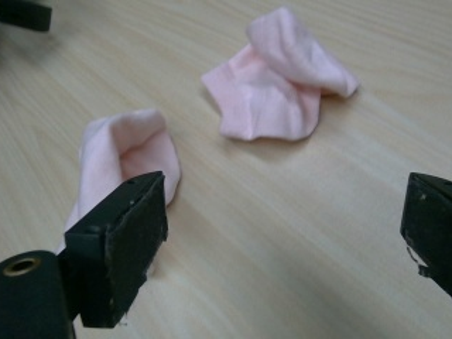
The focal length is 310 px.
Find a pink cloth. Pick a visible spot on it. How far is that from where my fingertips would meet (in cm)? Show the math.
Where the fingertips would meet: at (280, 187), depth ≈ 11.2 cm
Pink cloth: at (266, 86), depth ≈ 20.2 cm
Forward = object depth - fingertip depth = 20.2 - 11.2 = 9.0 cm
Right of the fingertips ≈ -0.2 cm
Down from the fingertips ≈ -6.1 cm
Straight-line distance = √(forward² + right² + down²) = √(9.0² + (-0.2)² + (-6.1)²) = 10.9 cm
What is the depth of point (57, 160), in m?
0.23
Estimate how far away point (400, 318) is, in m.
0.14
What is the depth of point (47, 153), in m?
0.23
